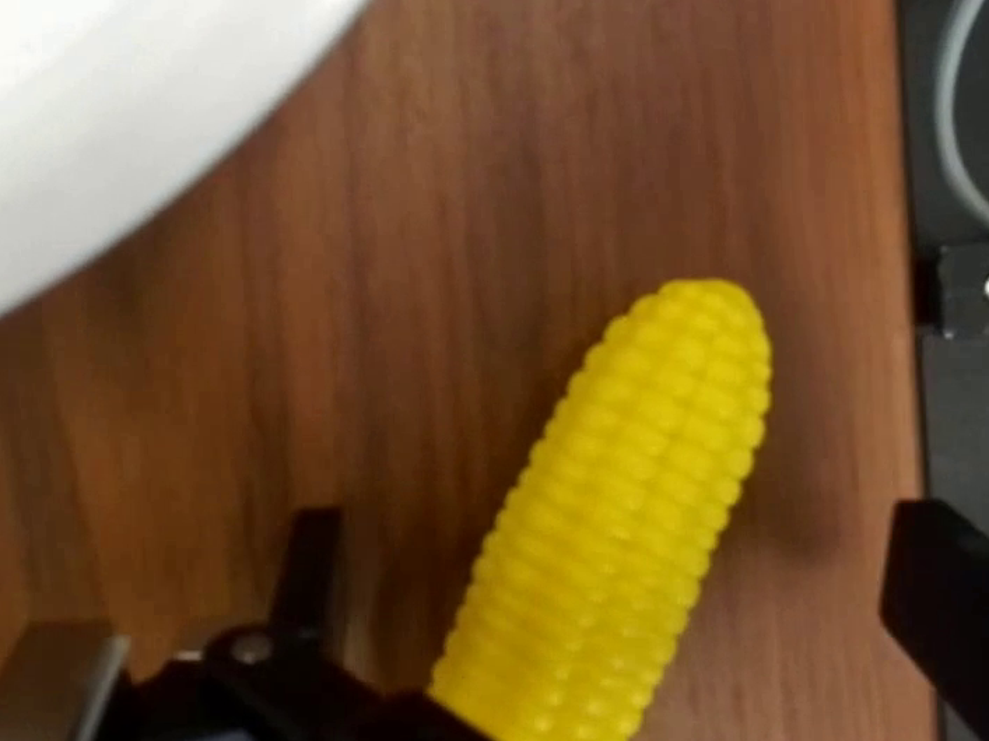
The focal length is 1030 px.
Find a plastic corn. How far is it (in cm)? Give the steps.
Position in the image: (603, 538)
Edges: (519, 480), (710, 560)
Apparent size = √((710 - 519)² + (560 - 480)²) = 207 px
True size ≈ 3.1 cm
Distance = focal length · true size / apparent size = 1030 · 3.1 / 207 = 15.4 cm
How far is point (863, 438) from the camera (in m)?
0.176
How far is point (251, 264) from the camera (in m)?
0.157
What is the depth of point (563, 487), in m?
0.150
